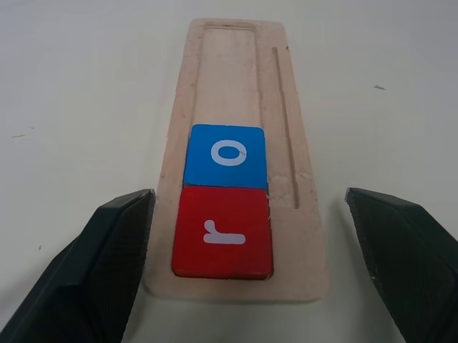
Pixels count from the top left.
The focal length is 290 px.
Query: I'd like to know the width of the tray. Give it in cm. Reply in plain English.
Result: Just about 6.1 cm.
